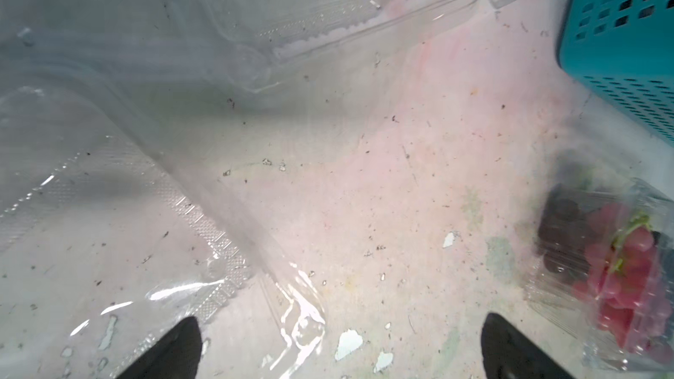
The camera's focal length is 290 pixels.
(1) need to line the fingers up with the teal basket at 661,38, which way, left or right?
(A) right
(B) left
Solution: (A)
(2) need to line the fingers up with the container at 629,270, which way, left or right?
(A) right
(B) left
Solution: (A)
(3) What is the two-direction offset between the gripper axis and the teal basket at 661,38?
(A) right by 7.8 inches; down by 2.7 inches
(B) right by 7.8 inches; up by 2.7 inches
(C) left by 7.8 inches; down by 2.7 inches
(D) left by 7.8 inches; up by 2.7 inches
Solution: (B)
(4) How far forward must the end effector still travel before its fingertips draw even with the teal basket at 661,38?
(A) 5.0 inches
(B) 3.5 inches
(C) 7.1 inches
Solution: (A)
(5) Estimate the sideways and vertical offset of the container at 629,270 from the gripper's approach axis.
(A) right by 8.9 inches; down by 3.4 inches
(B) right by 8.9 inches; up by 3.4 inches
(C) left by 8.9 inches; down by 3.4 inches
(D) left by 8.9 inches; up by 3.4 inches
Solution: (A)
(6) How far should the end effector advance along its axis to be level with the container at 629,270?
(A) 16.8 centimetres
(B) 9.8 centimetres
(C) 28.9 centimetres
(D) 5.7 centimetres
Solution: (B)
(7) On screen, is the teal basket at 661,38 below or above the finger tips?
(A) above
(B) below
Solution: (A)
